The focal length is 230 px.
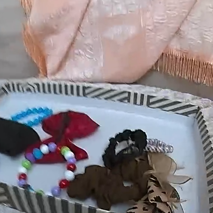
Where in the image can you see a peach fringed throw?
(176, 0)

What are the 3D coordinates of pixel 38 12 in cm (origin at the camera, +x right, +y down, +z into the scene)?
(-13.1, -21.7, 46.7)

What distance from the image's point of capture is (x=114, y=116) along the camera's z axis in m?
0.337

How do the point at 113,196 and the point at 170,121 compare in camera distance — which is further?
the point at 170,121

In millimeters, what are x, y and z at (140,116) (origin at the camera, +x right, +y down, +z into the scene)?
(51, 14, 342)

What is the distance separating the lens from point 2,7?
0.532 metres

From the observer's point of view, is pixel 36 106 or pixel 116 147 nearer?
pixel 116 147

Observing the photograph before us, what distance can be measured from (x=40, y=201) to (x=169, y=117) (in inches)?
9.25

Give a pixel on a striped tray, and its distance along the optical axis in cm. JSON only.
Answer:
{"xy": [75, 212], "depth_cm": 15.7}

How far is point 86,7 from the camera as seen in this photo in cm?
46.8

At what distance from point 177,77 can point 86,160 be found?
294 millimetres

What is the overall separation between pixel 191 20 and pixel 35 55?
346mm

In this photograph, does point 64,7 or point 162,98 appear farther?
point 64,7

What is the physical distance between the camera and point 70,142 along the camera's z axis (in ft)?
0.868

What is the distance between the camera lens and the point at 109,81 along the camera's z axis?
19.15 inches

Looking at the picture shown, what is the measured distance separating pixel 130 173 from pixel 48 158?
9.1cm

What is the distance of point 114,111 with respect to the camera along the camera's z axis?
35.3 cm

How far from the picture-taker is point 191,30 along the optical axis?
1.358 feet

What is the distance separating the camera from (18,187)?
16.1cm
